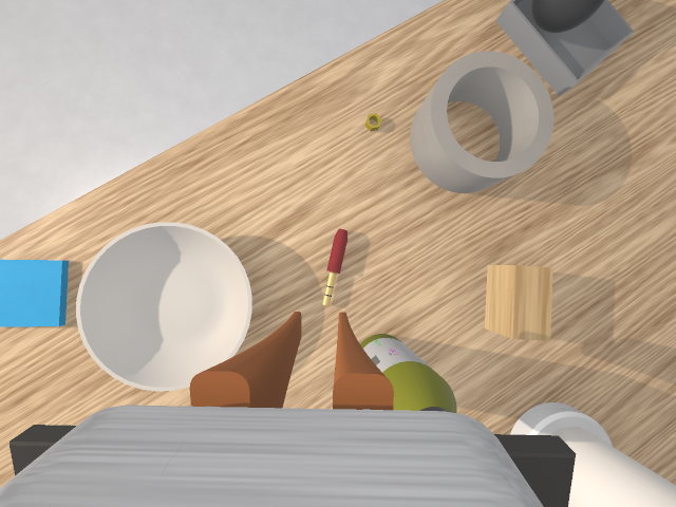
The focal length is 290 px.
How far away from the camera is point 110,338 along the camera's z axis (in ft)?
0.737

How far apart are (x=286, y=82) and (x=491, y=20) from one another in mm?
881

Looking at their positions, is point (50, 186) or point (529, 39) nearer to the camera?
point (529, 39)

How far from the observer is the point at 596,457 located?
0.213m

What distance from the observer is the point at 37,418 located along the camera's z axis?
0.233 m

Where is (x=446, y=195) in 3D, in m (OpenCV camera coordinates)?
(0.102, -0.054, 0.270)

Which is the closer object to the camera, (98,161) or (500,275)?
(500,275)

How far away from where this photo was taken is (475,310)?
0.879 feet

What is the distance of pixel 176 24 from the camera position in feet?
3.231

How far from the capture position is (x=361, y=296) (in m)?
0.259

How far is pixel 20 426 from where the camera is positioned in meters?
0.232

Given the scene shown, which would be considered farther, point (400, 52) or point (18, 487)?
point (400, 52)

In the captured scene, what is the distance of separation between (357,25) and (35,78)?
1.092 meters

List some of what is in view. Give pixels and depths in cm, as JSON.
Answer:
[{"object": "nut", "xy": [374, 117], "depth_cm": 26.3}, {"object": "plug", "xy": [335, 262], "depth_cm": 24.7}, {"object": "bowl", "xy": [163, 305], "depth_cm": 24.1}, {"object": "tile", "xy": [33, 293], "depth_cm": 23.1}, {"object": "tray", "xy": [566, 44], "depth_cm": 28.4}, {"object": "block", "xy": [519, 301], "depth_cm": 23.2}]

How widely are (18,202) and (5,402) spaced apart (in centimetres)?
106.0

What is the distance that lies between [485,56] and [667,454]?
408 mm

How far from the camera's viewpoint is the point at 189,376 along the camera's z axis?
0.223 meters

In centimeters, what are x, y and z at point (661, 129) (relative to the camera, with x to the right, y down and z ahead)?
(32.9, -12.6, 29.2)
